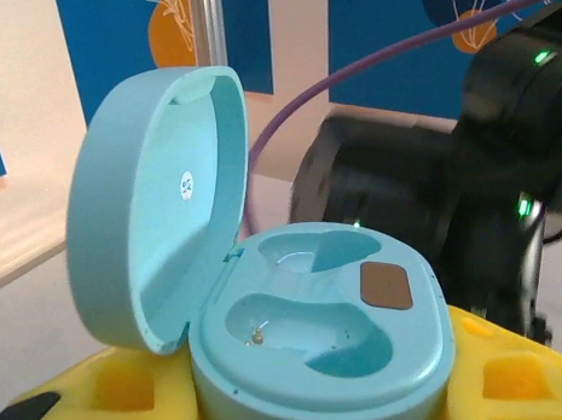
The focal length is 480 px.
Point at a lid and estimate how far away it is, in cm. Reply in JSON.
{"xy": [154, 205], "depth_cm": 7.7}
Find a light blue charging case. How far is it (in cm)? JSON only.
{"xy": [323, 326], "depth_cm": 7.3}
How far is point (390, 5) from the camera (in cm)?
70.8
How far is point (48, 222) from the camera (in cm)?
65.3
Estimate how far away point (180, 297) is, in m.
0.080
